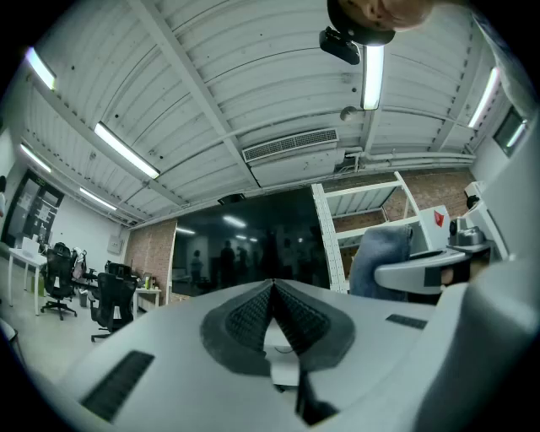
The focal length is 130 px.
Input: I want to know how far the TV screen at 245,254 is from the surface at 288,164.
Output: I get 144 centimeters.
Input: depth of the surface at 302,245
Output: I'd say 73 centimeters.
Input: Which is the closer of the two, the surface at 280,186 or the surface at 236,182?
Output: It looks like the surface at 280,186 is nearer.
